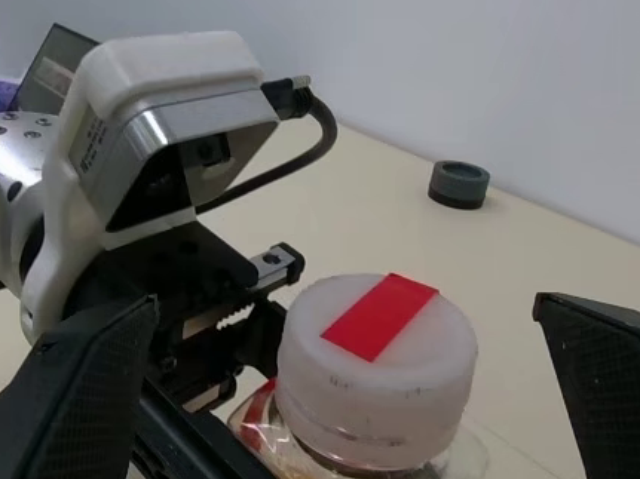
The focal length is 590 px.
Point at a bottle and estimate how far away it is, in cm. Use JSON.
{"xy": [357, 426], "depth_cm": 11.3}
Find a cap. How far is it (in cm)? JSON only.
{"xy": [382, 413], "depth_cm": 11.2}
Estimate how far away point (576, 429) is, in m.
0.091
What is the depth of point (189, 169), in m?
0.152
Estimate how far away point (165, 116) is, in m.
0.130
